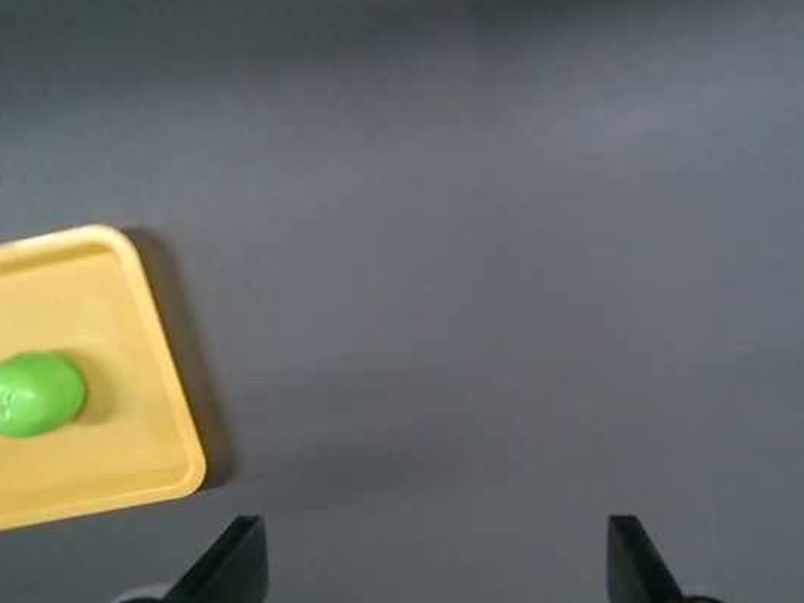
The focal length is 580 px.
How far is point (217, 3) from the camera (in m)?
0.488
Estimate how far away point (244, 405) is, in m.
0.566
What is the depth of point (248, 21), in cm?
49.0
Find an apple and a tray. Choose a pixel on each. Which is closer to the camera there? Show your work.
Apple: pixel (32, 393), depth ≈ 50.9 cm
Tray: pixel (137, 465), depth ≈ 58.1 cm
Compare the depths: 50.9 < 58.1
Closer to the camera: apple
